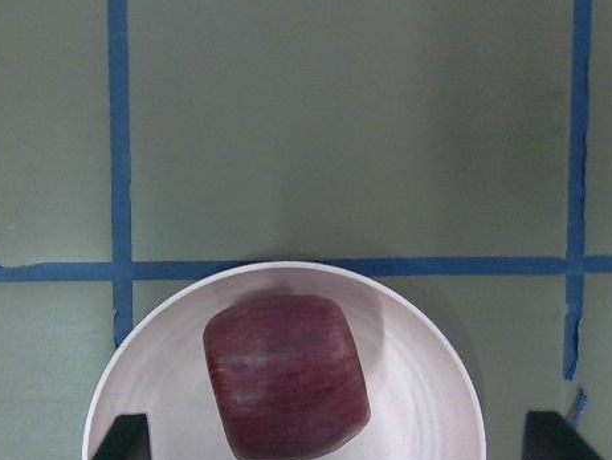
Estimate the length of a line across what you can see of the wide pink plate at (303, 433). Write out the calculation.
Real size ≈ 19.2 cm
Edges: (85, 433), (482, 433)
Size in the image = 482 - 85 = 397 px
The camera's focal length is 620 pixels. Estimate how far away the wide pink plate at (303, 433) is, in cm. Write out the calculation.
Depth = focal length * real size / size in the image = 620 * 19.2 / 397 = 30.0 cm
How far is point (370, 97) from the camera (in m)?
0.319
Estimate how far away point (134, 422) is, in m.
0.140
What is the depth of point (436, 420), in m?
0.318
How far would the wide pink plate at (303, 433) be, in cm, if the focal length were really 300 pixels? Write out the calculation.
Depth = focal length * real size / size in the image = 300 * 19.2 / 397 = 14.5 cm
